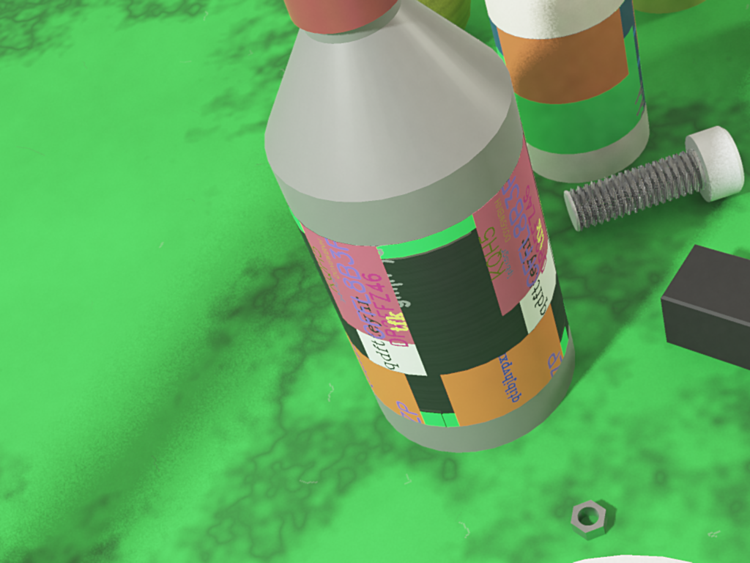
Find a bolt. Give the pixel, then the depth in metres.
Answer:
(662,180), 0.415 metres

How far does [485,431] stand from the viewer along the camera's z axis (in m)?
0.373

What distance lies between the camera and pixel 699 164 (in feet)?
1.353

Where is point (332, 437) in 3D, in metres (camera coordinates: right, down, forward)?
(-0.015, 0.053, 0.401)

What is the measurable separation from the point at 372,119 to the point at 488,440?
0.422ft

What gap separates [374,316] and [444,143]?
0.208ft

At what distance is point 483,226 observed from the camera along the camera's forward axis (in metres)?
0.315

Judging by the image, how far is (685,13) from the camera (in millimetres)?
498

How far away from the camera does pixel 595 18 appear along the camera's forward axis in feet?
1.301

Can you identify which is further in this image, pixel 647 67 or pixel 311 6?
pixel 647 67

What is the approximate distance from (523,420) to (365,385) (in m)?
0.063

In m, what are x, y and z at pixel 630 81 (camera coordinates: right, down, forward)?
(0.092, -0.072, 0.424)

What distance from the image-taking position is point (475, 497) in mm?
370

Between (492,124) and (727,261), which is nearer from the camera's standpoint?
(492,124)

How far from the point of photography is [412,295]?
32.5 cm

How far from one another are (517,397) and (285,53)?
0.255 m

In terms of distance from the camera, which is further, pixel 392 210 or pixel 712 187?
pixel 712 187

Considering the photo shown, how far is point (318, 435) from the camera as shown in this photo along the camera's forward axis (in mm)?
403
